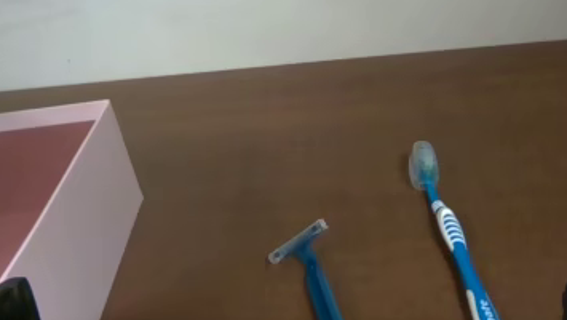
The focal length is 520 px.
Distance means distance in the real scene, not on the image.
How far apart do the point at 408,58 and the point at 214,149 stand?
0.858ft

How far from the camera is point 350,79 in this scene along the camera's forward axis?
1.880 feet

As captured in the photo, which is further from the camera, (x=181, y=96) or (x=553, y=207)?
(x=181, y=96)

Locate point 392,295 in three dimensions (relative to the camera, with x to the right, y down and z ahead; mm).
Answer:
(65, 80, 316)

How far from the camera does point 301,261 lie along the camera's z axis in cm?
35.0

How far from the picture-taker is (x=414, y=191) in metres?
0.394

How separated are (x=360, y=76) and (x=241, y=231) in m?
0.265

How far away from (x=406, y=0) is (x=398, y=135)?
200 millimetres

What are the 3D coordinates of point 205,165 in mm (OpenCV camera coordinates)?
(-69, 4, 464)

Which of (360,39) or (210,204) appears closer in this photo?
(210,204)

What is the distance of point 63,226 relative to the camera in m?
0.294

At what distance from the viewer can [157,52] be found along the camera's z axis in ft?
2.097

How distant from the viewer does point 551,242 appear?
33.2 cm

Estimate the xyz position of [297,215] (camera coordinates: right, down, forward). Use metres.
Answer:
(0.011, 0.040, 0.391)

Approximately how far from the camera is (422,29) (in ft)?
1.956

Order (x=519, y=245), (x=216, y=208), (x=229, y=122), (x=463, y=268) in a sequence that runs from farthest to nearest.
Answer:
(x=229, y=122) → (x=216, y=208) → (x=519, y=245) → (x=463, y=268)

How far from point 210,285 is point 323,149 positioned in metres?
0.169

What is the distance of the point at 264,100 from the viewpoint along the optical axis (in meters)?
0.559

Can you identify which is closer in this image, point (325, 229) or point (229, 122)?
point (325, 229)

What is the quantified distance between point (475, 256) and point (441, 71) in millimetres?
280

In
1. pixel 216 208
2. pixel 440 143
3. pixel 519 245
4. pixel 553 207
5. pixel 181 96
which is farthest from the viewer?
pixel 181 96

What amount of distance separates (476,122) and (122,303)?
32.6 cm

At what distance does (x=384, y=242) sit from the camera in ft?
1.163
